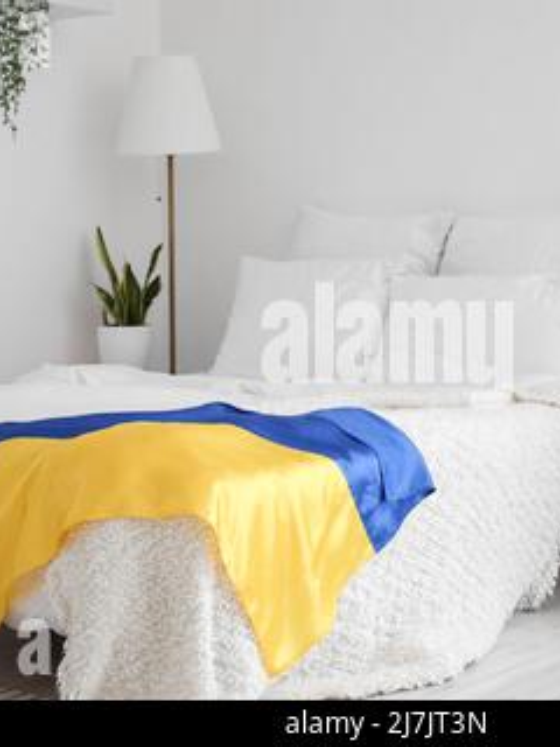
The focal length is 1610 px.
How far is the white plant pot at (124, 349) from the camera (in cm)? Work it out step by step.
Edge pixels: (96, 346), (150, 346)
Physical span: about 17.9 cm
Span in pixels = 150 - 96 = 54 px
Depth = focal length * physical span / span in pixels = 1610 * 17.9 / 54 = 533.7 cm
